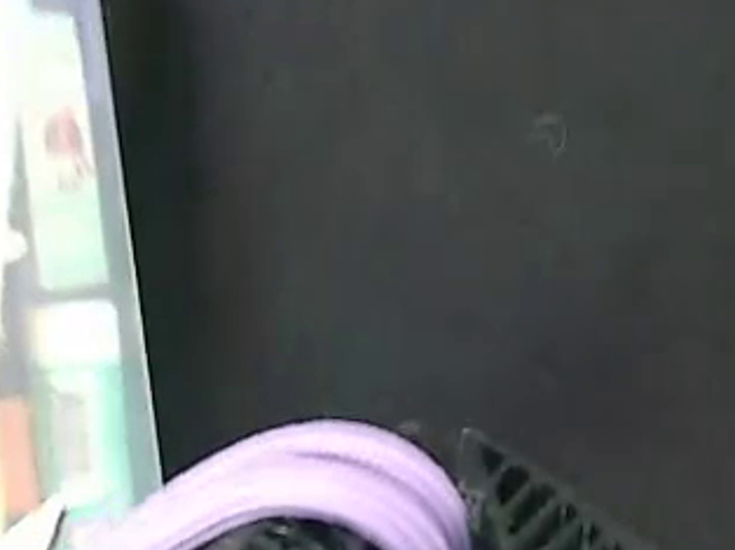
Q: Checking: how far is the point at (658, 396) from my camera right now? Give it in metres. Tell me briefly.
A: The distance between the lens and the point at (658, 396) is 0.271 meters.
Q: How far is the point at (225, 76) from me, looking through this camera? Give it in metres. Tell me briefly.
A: The point at (225, 76) appears at a camera distance of 0.287 meters.
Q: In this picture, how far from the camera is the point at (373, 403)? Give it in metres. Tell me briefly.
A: The estimated depth of the point at (373, 403) from the camera is 0.276 meters.
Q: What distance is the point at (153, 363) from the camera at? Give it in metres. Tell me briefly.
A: The z-distance from the camera to the point at (153, 363) is 0.280 meters.
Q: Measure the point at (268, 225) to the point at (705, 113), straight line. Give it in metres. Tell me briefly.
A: From the point at (268, 225) to the point at (705, 113) it is 0.120 meters.
